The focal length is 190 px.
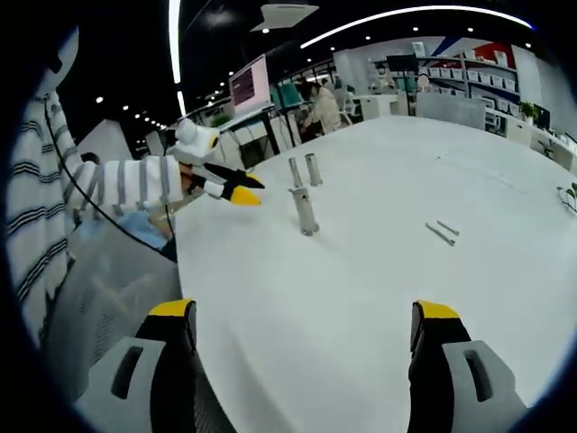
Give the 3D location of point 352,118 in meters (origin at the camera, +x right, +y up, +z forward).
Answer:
(1.056, 1.955, 3.208)

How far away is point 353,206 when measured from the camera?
0.296 m

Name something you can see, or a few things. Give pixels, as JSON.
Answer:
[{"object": "striped sleeve", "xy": [126, 184]}]

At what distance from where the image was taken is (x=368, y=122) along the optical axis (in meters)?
0.819

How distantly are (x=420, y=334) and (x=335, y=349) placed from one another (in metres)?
0.098

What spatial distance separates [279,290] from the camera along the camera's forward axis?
0.204m

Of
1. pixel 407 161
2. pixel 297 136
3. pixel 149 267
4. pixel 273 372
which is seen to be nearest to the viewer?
pixel 273 372

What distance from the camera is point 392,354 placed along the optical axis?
0.116m

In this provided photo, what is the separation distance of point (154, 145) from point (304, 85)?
447.6cm

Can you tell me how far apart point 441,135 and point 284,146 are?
71.16 inches

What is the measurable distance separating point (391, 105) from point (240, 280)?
4.083 m

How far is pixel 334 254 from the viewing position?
0.743 feet

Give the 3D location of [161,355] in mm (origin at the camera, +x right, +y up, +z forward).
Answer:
(-55, -54, 46)

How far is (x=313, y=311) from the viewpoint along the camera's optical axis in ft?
0.570

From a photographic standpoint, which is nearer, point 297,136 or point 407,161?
point 407,161

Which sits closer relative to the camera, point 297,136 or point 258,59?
point 258,59

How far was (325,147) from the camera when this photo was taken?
589mm

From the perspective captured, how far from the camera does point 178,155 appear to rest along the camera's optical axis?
26.8 centimetres
